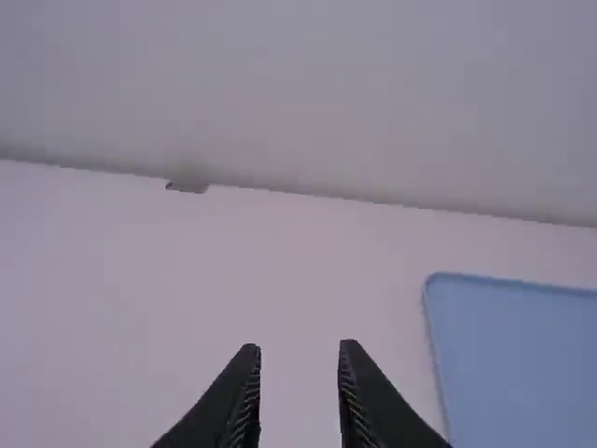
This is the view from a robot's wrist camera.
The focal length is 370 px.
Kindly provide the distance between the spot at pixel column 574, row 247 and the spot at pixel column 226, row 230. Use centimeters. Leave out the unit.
49.9
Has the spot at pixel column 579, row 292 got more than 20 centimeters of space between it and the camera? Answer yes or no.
yes
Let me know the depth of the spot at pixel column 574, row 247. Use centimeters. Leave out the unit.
52.3
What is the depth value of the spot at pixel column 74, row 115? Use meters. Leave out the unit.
0.578
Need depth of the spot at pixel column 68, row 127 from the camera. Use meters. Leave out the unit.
0.592
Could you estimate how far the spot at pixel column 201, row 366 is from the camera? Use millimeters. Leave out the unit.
342
